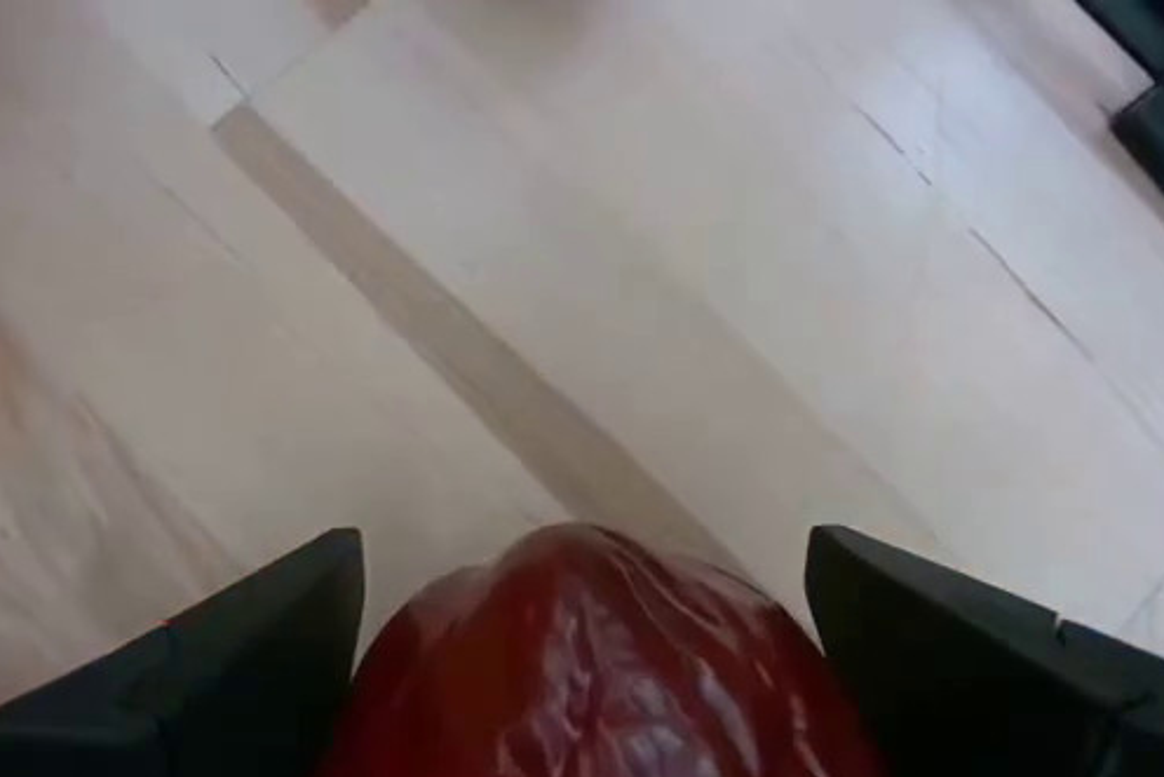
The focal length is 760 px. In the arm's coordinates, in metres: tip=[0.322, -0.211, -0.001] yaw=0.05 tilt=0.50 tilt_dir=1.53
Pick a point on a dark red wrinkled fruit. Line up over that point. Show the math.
Dark red wrinkled fruit: pixel (604, 693)
Spot straight below the gripper: (595, 562)
Gap right in the picture ≈ -0.005 m
Gap up in the picture ≈ -0.011 m
Picture right, in the arm's axes = (cos(yaw), sin(yaw)) = (cos(0.05), sin(0.05)) = (0.999, 0.050)
Picture up, in the arm's axes = (-sin(yaw), cos(yaw)) = (-0.050, 0.999)
Move = gap right × picture right + gap up × picture up = -0.005 × (0.999, 0.050) + (-0.011) × (-0.050, 0.999) = (-0.004, -0.011) m
Goal = tip + move = (0.322, -0.211) + (-0.004, -0.011) = (0.318, -0.222) m
Distance to move = √((-0.004)² + (-0.011)²) = 0.012 m
Lined up already (within 0.02 m)? 0.012 < 0.02, so yes
